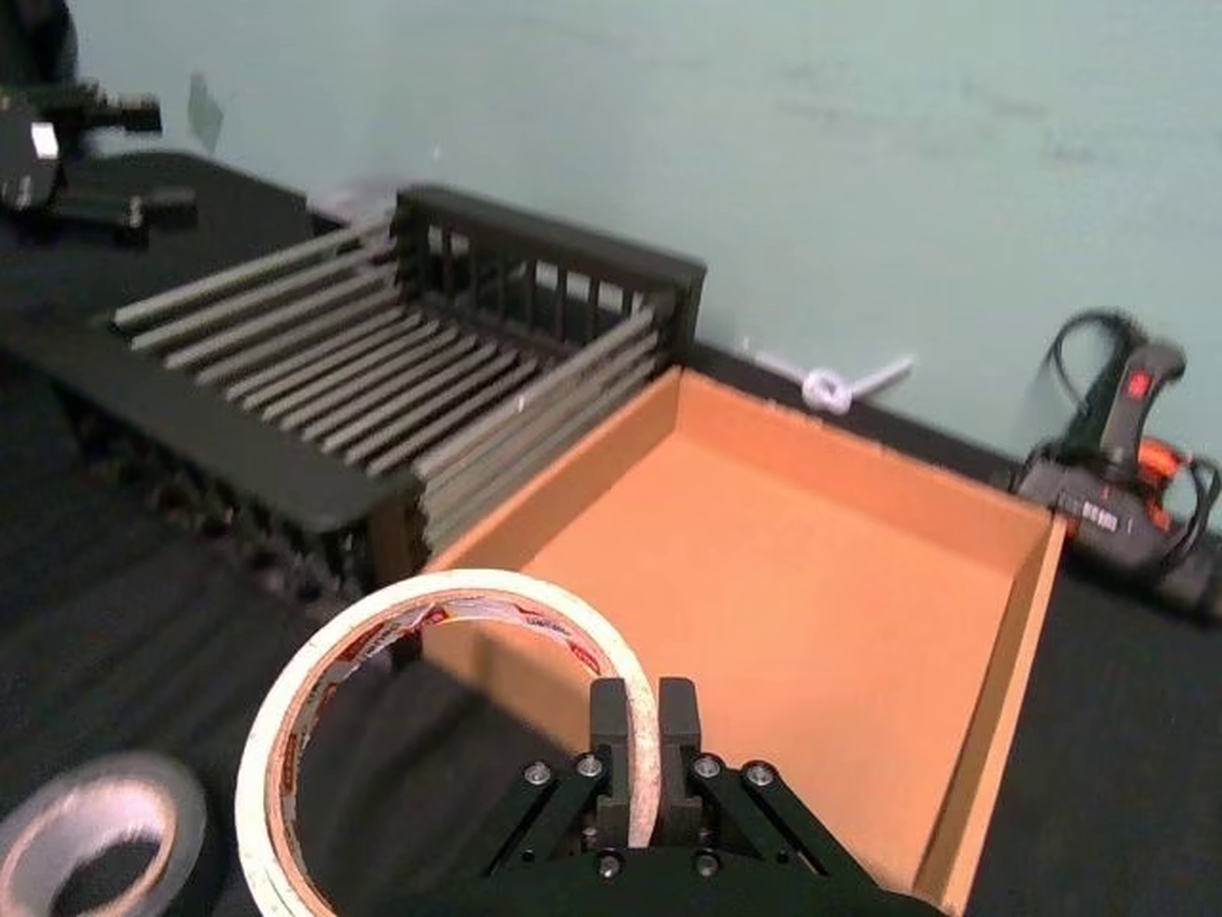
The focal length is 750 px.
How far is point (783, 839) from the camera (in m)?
0.143
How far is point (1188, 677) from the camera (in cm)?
31.0
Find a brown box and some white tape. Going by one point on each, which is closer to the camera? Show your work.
Brown box: at (846, 593), depth ≈ 33.8 cm
White tape: at (520, 600), depth ≈ 19.1 cm
Depths: 19.1 < 33.8
Closer to the camera: white tape
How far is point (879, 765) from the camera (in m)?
0.271
